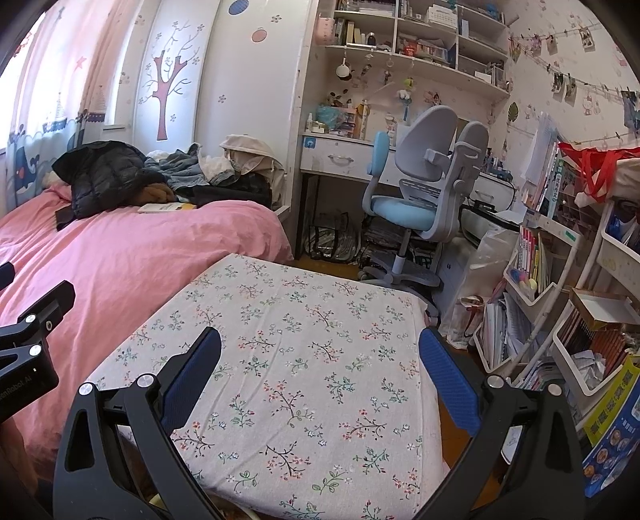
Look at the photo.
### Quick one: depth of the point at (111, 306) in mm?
317

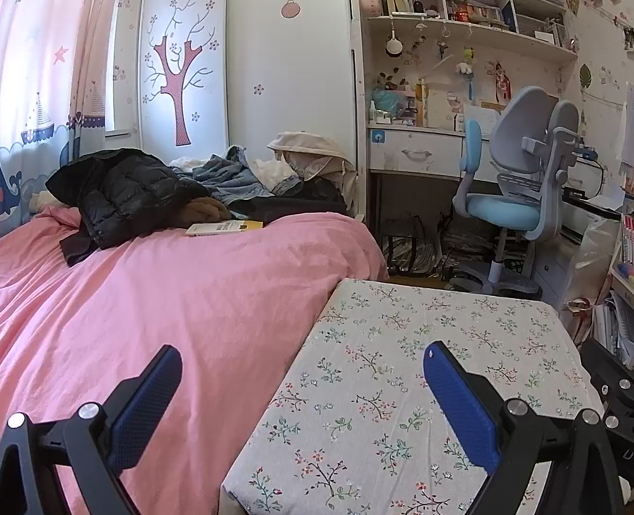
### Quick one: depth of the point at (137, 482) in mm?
181

